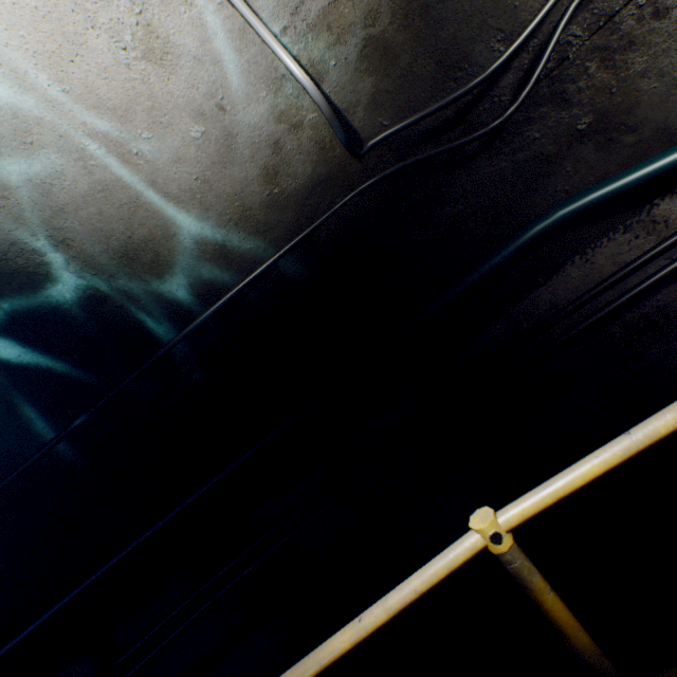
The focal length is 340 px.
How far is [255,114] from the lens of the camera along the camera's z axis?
5.67 ft

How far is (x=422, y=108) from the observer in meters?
1.83

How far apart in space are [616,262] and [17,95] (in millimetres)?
3002

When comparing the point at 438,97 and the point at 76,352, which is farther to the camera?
the point at 76,352

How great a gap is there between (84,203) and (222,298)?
2.59 feet

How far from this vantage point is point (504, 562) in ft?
2.59

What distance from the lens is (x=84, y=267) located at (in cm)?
181

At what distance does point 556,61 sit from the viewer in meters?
1.78

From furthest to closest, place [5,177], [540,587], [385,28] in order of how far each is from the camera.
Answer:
1. [385,28]
2. [5,177]
3. [540,587]

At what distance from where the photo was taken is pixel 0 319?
5.86 ft

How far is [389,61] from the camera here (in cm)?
173

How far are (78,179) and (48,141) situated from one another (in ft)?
0.56

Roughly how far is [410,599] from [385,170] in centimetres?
190

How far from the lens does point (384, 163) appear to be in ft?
6.30

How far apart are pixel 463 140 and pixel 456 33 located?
50cm

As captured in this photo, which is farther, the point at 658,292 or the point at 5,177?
the point at 658,292

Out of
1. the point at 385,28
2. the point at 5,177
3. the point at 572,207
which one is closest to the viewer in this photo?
the point at 5,177

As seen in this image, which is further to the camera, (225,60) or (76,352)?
(76,352)

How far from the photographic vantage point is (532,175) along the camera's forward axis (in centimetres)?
191

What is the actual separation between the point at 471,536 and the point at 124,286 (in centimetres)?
203

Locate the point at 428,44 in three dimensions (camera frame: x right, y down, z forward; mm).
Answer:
(459, -1491, 1720)

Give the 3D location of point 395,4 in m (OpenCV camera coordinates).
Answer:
(0.27, -1.60, 1.62)

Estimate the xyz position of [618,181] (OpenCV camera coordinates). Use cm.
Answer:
(145, -81, 175)
